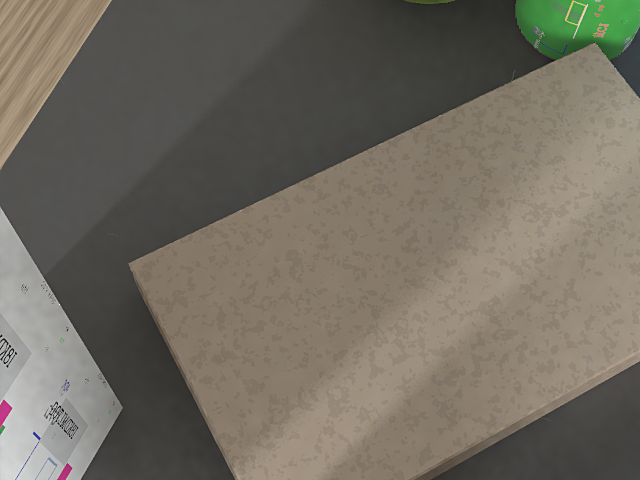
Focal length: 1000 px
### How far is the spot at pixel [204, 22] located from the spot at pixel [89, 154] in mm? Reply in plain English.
Between the spot at pixel [204, 22] and the spot at pixel [89, 154], the distance is 79 mm.

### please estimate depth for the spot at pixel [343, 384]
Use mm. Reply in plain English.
From the look of it, the spot at pixel [343, 384] is 340 mm from the camera.

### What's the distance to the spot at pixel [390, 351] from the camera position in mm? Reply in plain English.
The z-distance from the camera to the spot at pixel [390, 351] is 345 mm.

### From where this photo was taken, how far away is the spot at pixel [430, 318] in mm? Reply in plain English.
The scene depth at the spot at pixel [430, 318] is 351 mm.

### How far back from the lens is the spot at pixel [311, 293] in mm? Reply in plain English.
Along the camera's viewing axis, the spot at pixel [311, 293] is 354 mm out.

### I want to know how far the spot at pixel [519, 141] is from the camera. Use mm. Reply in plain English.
The spot at pixel [519, 141] sits 381 mm from the camera.

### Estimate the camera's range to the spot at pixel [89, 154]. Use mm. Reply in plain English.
Seen from the camera, the spot at pixel [89, 154] lies at a depth of 405 mm.

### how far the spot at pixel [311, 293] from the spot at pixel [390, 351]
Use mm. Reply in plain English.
Going straight from the spot at pixel [311, 293] to the spot at pixel [390, 351] covers 35 mm.

